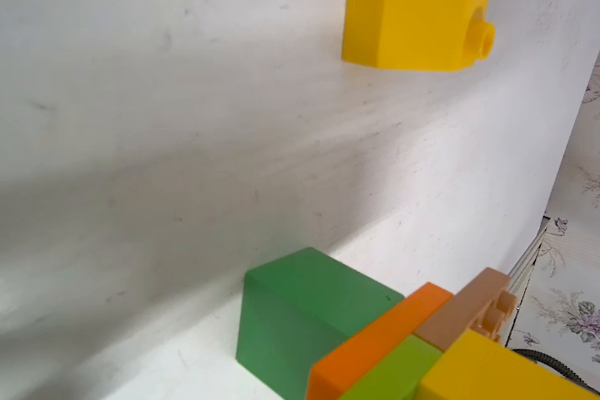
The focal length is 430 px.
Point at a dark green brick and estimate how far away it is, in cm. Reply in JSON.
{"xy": [300, 315], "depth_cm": 12.3}
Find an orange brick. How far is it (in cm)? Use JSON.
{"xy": [371, 354], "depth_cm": 10.8}
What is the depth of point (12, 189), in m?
0.071
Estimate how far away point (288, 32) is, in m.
0.106
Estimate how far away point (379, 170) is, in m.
0.169
